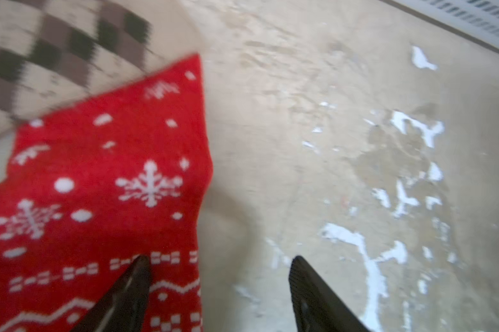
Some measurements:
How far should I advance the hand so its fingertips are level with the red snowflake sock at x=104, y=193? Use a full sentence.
For the fingertips to be even with the red snowflake sock at x=104, y=193, the arm must advance 0.9 cm.
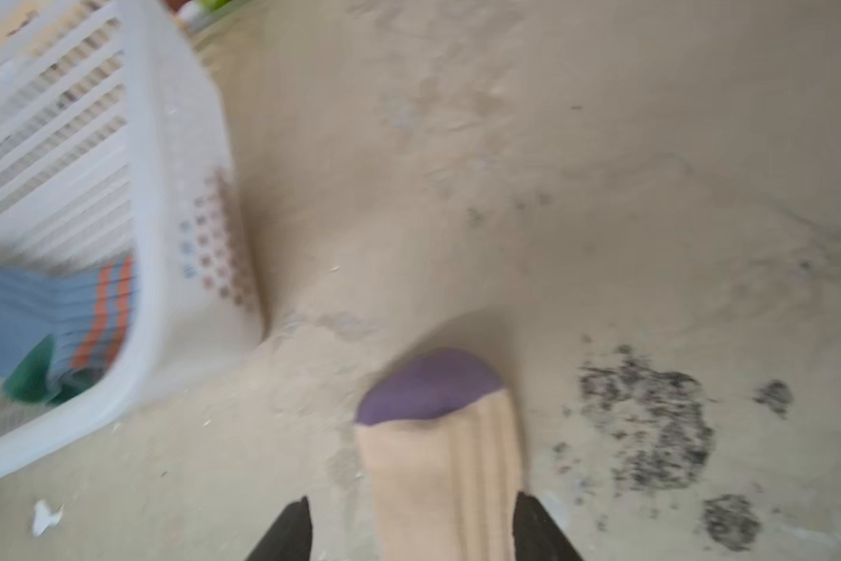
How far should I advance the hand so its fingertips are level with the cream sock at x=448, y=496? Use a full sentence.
For the fingertips to be even with the cream sock at x=448, y=496, the arm must advance 6.8 cm.
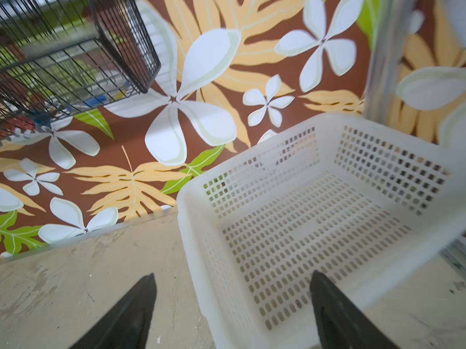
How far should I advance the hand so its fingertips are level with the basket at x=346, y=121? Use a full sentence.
For the fingertips to be even with the basket at x=346, y=121, the arm must advance 32.0 cm.
